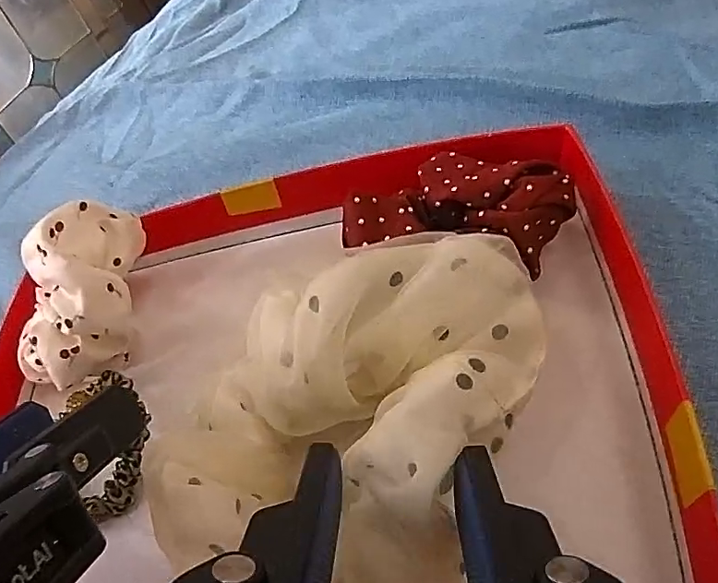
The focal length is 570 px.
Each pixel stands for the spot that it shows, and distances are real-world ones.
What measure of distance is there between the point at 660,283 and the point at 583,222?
1.46 inches

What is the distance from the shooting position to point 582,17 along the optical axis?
30.1 cm

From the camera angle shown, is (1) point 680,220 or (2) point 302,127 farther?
(2) point 302,127

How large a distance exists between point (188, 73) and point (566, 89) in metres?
0.30

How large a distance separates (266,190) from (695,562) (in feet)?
0.68

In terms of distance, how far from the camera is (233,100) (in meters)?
0.36

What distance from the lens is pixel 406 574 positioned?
11.0 centimetres

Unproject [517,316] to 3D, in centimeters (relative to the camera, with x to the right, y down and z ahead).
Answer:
(3.8, 0.6, 13.4)

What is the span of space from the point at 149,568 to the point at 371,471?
0.349 feet

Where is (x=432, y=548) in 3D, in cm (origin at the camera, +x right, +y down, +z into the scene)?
(1.5, 5.4, 11.0)

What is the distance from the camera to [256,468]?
0.14 meters

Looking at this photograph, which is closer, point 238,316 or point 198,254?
point 238,316

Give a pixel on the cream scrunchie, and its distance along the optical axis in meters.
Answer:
(386, 342), 0.135 meters

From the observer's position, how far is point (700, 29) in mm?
273

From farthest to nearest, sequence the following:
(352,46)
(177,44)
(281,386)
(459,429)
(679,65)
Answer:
(177,44)
(352,46)
(679,65)
(281,386)
(459,429)

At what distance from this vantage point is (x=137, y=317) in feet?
0.80

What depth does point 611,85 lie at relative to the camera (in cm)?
25.1

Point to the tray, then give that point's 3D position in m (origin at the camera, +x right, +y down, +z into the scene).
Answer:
(644,305), at (0.083, 0.004, 0.151)

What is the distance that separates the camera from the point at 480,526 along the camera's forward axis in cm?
9.0
